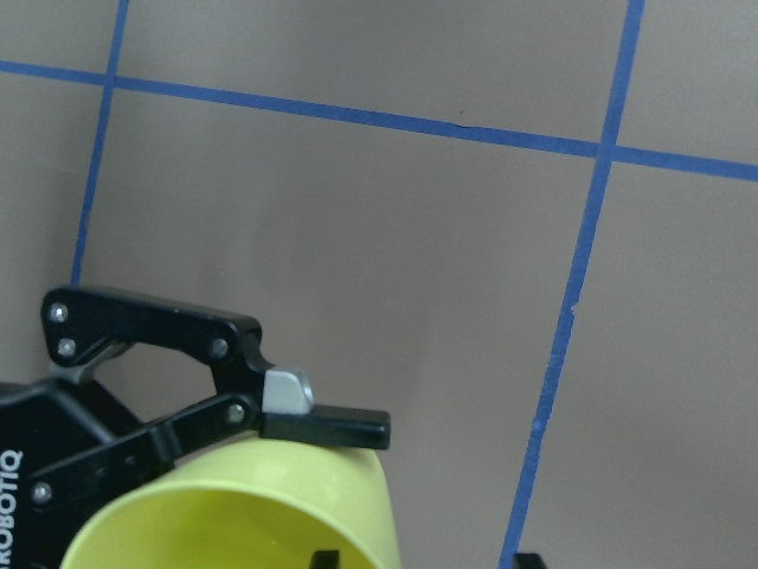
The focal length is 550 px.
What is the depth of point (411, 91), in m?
0.389
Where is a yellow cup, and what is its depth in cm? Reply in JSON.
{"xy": [262, 528], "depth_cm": 18.9}
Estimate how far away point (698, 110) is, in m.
0.340
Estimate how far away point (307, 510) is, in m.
0.131
